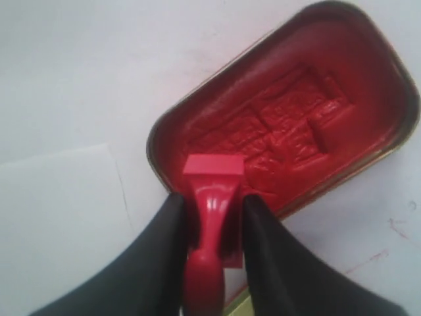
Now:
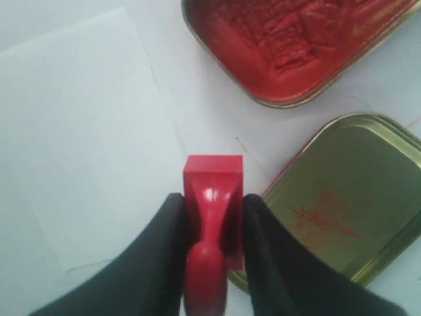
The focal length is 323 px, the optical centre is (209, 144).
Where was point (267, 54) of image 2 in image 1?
hidden
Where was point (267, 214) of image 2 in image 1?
on the gripper
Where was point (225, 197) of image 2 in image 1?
moved
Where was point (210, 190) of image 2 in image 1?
moved
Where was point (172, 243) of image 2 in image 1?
on the gripper
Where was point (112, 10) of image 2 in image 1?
[93, 137]
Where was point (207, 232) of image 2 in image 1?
moved
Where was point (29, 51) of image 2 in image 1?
[18, 158]
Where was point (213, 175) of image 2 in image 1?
moved
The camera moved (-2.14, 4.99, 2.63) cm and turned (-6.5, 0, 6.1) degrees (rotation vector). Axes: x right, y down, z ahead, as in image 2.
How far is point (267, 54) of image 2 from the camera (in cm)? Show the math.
Same point in image 1: hidden, so can't triangulate
Depth ≈ 16.3 cm
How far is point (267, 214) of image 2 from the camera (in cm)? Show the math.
Same point in image 1: it moves with the camera, so can't triangulate
Depth ≈ 9.9 cm
